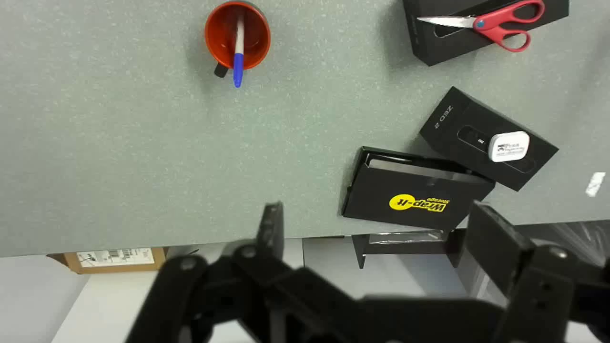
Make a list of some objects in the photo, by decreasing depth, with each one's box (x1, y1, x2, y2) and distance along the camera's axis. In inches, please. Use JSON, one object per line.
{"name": "brown cardboard box", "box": [47, 247, 168, 274], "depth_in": 39.3}
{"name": "black Wrap-It box", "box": [342, 147, 495, 230], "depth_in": 25.9}
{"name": "white eraser", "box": [488, 131, 529, 162], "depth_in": 22.8}
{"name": "black ZED 2 box", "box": [420, 87, 559, 191], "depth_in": 22.7}
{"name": "red mug", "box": [203, 1, 271, 78], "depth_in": 20.7}
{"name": "blue pen", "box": [233, 11, 244, 88], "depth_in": 19.1}
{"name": "red scissors", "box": [417, 0, 545, 52], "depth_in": 18.9}

